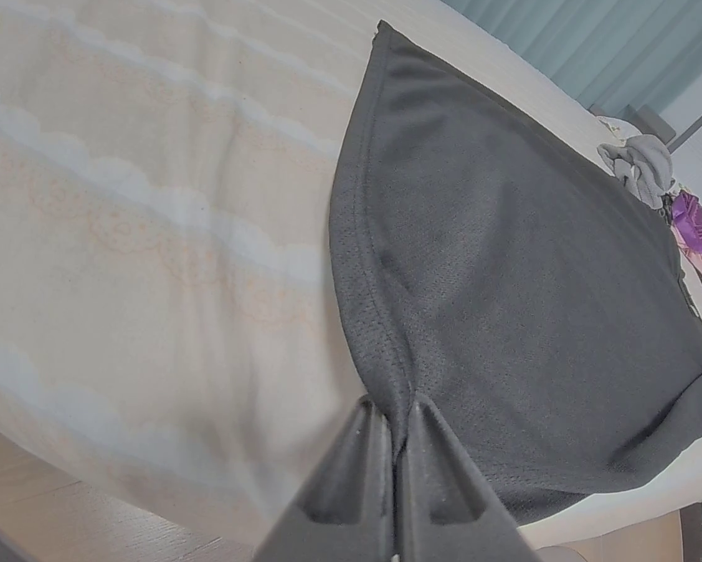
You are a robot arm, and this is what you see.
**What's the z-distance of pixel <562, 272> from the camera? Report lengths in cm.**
Around 19.0 centimetres.

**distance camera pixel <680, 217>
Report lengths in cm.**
Around 53.1 centimetres.

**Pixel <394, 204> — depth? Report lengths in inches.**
Around 6.2 inches.

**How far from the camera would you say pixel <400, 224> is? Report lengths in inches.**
Around 6.0 inches.

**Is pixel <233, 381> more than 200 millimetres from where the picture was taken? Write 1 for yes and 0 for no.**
0

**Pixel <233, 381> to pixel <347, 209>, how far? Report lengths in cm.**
Around 8.2 centimetres.

